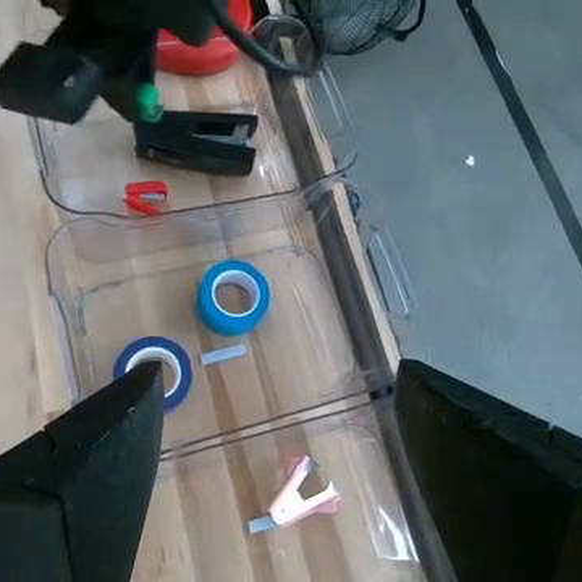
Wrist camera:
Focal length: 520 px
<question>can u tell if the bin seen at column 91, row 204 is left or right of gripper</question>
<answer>left</answer>
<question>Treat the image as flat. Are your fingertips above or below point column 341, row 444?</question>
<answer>above</answer>
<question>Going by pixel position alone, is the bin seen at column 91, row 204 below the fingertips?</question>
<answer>no</answer>
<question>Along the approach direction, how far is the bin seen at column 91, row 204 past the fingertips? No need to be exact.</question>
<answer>15 in</answer>
